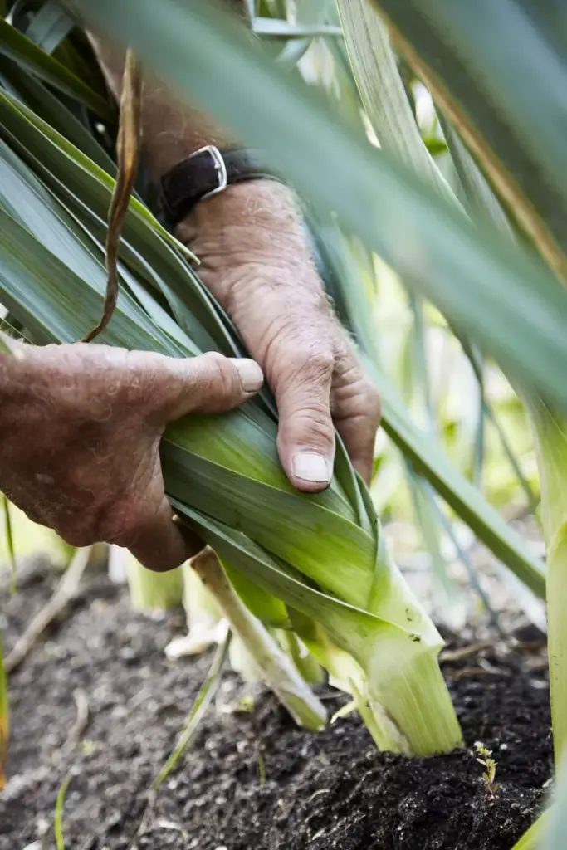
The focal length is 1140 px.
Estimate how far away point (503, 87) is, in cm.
35.7
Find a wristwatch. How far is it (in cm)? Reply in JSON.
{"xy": [208, 178], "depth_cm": 62.8}
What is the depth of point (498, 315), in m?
0.35
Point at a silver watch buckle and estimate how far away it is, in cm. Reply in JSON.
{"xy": [217, 169], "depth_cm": 62.6}
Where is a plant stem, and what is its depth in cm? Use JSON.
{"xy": [261, 647], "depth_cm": 66.0}
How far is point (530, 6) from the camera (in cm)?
36.3
